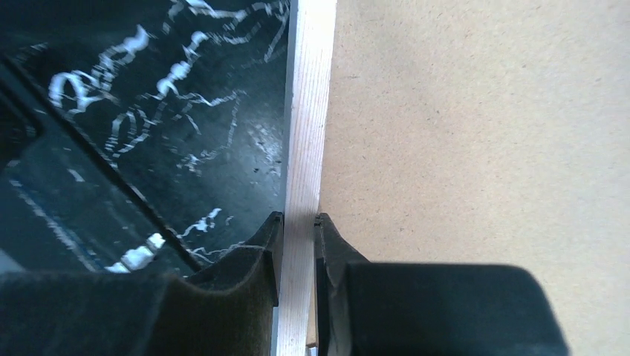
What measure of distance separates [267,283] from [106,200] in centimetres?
23.6

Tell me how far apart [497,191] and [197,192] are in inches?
8.85

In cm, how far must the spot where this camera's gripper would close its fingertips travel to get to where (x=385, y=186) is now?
10.8

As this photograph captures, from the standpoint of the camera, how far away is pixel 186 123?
235mm

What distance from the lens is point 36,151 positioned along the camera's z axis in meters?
0.25

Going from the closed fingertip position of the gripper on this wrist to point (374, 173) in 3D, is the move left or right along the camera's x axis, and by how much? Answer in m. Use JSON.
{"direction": "right", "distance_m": 0.051}

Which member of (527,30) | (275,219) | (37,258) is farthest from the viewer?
(37,258)

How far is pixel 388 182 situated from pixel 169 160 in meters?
0.17

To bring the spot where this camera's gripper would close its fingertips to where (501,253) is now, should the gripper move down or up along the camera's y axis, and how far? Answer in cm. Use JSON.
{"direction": "down", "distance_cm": 3.8}

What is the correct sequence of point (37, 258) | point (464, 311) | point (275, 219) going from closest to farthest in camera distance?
point (464, 311)
point (275, 219)
point (37, 258)

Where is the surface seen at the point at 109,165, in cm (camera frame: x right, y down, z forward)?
(-16.0, -1.2, 24.8)

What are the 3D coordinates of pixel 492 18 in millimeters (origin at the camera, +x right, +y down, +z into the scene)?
(115, -105, 206)

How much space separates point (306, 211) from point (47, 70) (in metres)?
0.23

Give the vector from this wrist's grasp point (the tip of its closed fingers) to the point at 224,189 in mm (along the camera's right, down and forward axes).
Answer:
(-62, -11, 100)

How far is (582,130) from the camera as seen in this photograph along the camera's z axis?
21.9cm

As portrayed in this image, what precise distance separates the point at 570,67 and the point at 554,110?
0.03 meters

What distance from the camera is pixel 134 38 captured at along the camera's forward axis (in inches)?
8.63

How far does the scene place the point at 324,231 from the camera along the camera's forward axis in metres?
0.11

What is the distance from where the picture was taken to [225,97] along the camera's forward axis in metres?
0.23

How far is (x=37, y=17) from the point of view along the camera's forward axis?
21.7cm

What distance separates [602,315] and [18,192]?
1.578 ft

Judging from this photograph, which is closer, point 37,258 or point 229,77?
point 229,77

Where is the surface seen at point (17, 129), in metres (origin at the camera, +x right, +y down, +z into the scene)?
(-0.222, -0.039, 0.237)

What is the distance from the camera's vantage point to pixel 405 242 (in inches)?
9.79

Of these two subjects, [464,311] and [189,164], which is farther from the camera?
[189,164]

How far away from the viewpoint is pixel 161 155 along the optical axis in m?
0.24
